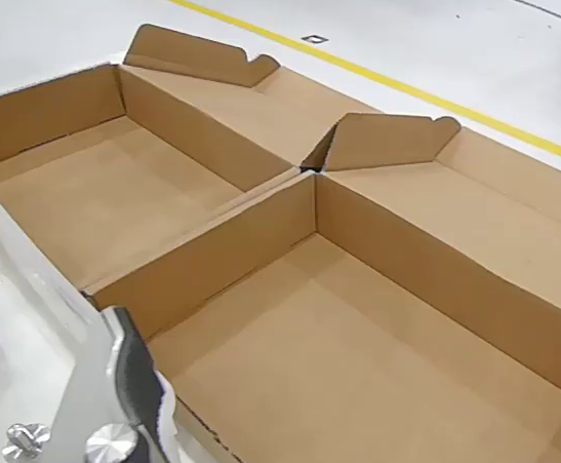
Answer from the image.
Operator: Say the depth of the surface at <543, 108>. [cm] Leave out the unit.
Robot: 217.6
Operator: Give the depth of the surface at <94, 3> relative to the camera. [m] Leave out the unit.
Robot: 3.245
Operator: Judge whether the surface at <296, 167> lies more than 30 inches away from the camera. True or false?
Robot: False.
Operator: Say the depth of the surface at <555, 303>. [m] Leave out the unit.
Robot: 0.316
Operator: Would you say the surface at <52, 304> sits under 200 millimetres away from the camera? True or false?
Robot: False.
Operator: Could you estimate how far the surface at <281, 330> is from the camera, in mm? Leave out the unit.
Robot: 404
